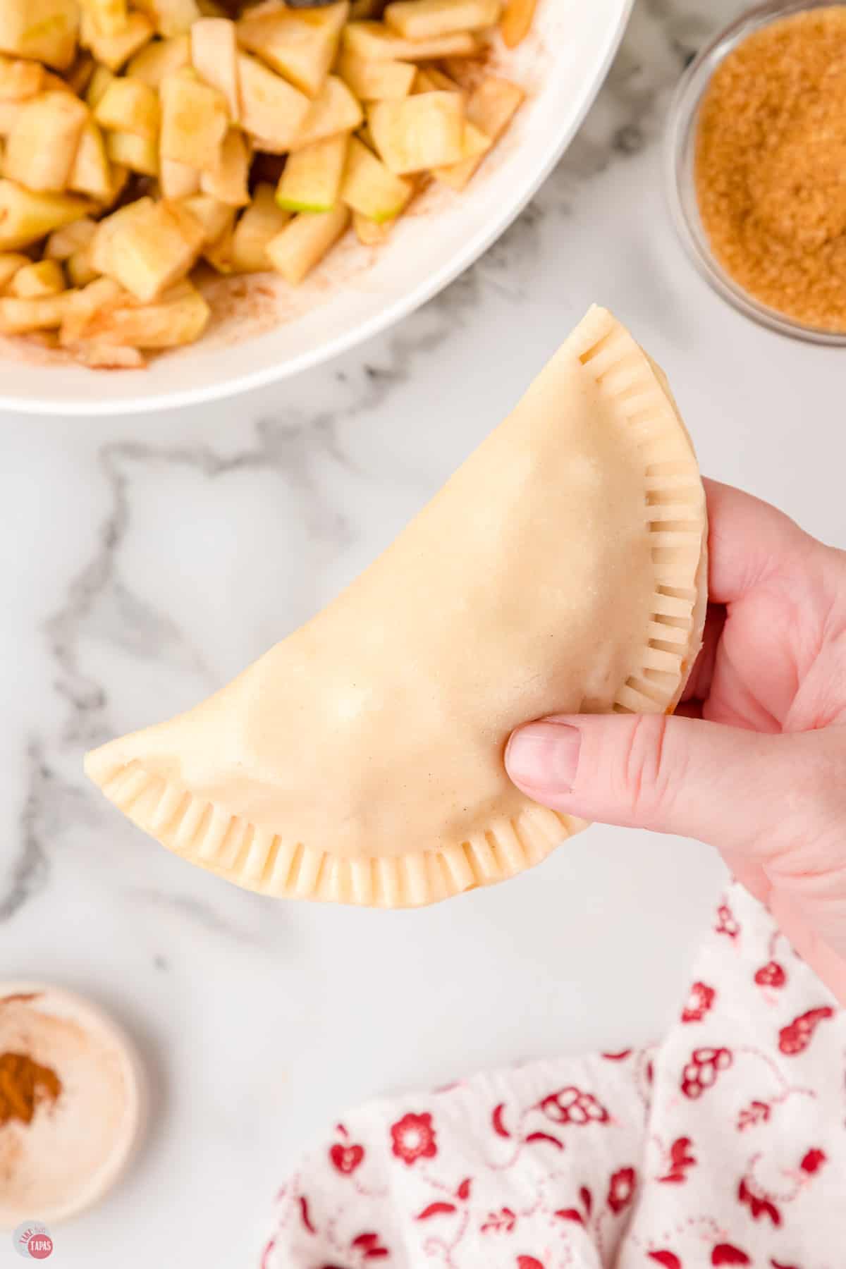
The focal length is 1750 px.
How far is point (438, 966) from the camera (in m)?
0.451
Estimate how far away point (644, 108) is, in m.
0.434
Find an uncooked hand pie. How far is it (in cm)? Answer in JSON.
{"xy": [452, 659], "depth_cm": 32.8}
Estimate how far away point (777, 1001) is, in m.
0.442
